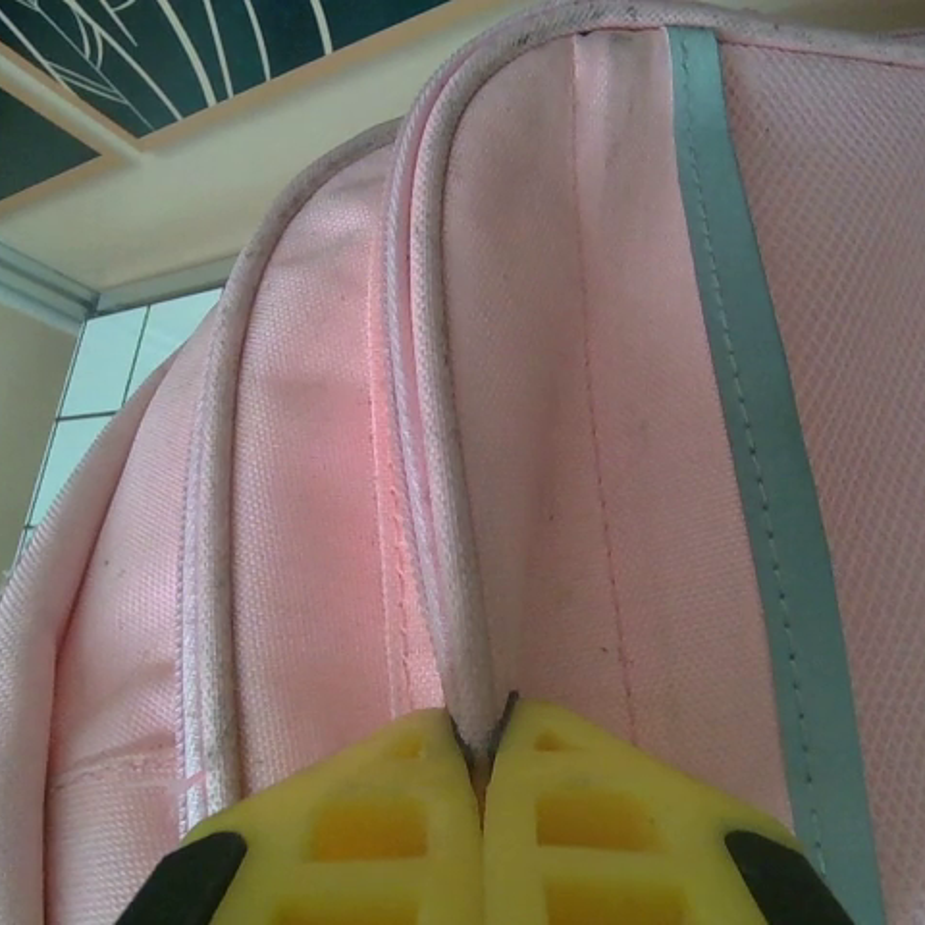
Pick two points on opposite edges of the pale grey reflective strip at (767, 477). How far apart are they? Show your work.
Real size ~ 1.0 cm
Opposite edges: (738, 483), (810, 470)
Size in the image = sqrt((810 - 738)**2 + (483 - 470)**2) = 73 px
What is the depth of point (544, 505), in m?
0.116
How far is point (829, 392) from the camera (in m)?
0.116
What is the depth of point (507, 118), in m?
0.124
